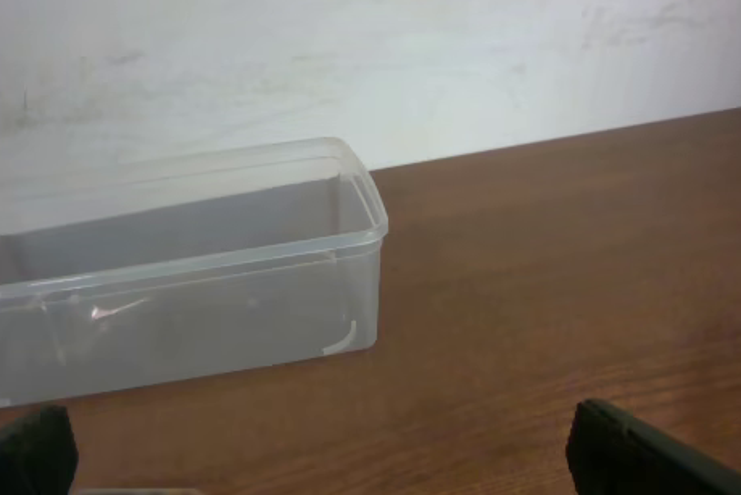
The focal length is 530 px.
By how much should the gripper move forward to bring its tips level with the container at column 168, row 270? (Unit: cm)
approx. 19.1cm
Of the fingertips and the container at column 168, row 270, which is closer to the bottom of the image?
the fingertips
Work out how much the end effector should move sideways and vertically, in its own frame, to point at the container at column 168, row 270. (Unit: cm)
left 8.9cm, down 7.2cm
